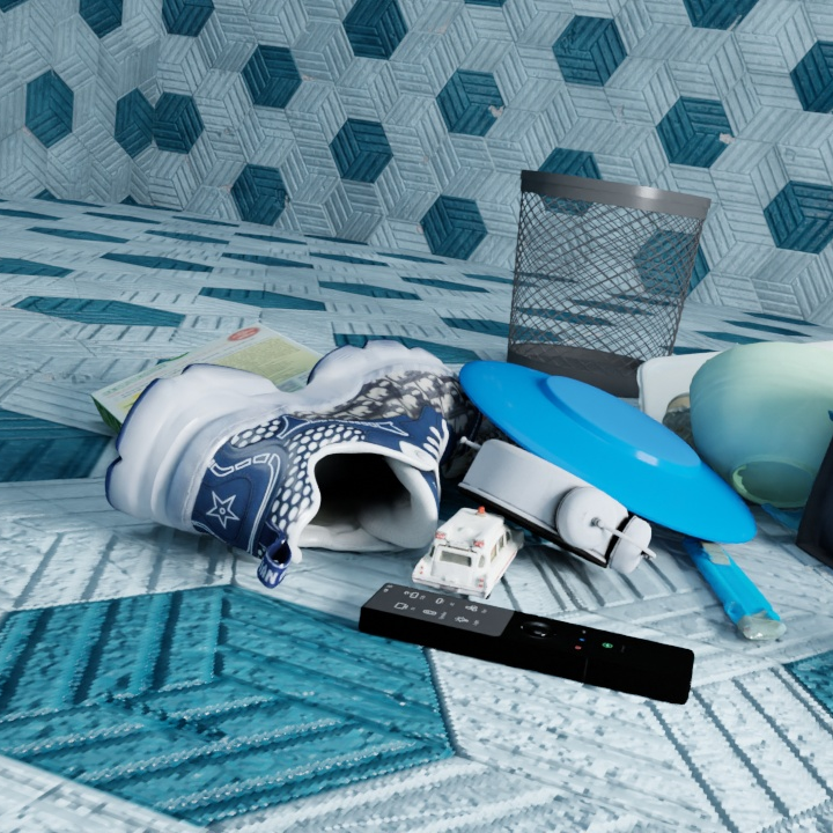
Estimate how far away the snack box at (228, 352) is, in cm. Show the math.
Endpoints: (92, 400), (313, 351)
True span ≈ 15.3 cm
Apparent span = √((313 - 92)² + (400 - 351)²) = 226 px
Focal length ≈ 1060 px
Distance = focal length · true span / apparent span = 1060 · 15.3 / 226 = 71.8 cm
